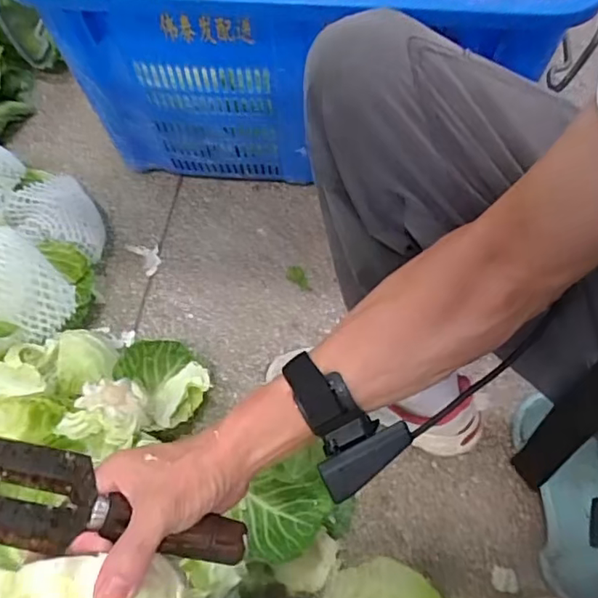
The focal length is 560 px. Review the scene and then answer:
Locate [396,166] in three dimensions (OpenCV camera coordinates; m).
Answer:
(0.069, -0.095, 0.399)

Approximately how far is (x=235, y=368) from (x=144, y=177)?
37.5 cm

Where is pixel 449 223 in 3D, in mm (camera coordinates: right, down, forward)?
(110, -56, 411)

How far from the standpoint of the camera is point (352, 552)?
0.666 meters

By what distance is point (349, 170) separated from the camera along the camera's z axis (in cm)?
41.7

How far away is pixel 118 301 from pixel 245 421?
1.663ft

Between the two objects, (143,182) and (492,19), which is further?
(143,182)

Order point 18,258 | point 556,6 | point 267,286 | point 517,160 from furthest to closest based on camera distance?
point 267,286 > point 18,258 > point 556,6 > point 517,160

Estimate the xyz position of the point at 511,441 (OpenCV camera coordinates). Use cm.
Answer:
(27.0, 18.1, 71.7)

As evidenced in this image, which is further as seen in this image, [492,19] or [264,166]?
[264,166]

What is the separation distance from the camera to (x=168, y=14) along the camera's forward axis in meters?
0.606

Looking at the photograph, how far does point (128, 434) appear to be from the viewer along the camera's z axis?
0.672m

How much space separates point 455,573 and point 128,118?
73.0 cm

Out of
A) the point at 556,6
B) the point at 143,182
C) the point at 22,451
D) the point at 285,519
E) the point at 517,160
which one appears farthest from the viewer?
the point at 143,182

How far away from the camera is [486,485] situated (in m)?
0.703

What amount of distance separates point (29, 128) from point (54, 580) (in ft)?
2.935

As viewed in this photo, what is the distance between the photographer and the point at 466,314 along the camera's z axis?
1.216 ft

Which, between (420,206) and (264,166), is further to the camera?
(264,166)

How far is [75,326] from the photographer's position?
0.784 m

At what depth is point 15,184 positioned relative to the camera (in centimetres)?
87.7

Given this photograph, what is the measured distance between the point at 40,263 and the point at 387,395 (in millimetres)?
545

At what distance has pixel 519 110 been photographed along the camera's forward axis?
390mm

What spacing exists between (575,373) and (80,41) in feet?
2.098
